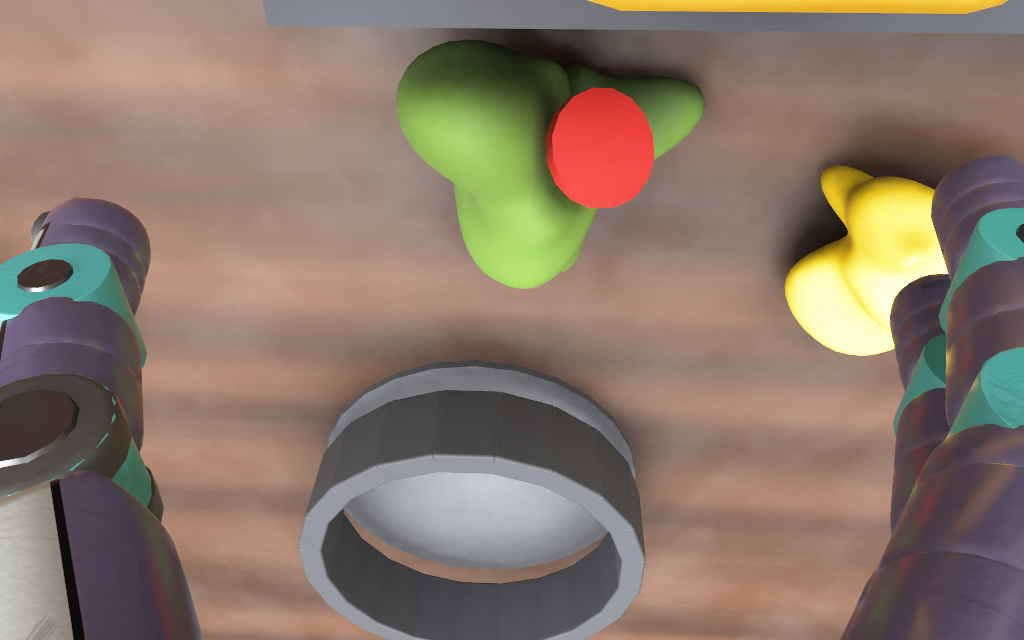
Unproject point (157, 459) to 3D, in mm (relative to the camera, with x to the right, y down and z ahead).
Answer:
(-136, 53, 305)

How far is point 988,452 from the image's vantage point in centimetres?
6.5

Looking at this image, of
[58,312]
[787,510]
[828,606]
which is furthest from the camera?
[828,606]

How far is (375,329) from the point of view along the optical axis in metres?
0.259

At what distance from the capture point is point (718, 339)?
0.255 meters

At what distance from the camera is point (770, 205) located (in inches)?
8.79

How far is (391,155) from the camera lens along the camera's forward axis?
0.219 metres

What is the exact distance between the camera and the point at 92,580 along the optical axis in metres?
0.065

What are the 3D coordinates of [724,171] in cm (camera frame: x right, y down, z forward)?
(5.8, -4.1, 21.7)

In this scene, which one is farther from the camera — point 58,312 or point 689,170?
point 689,170

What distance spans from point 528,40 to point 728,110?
0.055m

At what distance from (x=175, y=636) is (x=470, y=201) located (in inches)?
5.70

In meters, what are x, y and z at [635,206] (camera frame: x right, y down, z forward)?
(0.035, -0.032, 0.225)

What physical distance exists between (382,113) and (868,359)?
17.0 centimetres

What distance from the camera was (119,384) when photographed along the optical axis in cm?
9.0

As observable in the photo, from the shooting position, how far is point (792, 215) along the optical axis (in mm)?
225

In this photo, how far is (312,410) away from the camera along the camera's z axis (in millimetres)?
284

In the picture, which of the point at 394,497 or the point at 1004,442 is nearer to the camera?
the point at 1004,442

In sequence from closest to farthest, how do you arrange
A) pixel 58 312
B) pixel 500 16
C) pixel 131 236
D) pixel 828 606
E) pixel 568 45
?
1. pixel 58 312
2. pixel 131 236
3. pixel 500 16
4. pixel 568 45
5. pixel 828 606

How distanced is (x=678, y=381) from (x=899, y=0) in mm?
188

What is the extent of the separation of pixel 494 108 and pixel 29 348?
0.097 metres

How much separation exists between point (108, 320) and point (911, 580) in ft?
0.292

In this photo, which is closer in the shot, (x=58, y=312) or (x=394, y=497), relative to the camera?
(x=58, y=312)
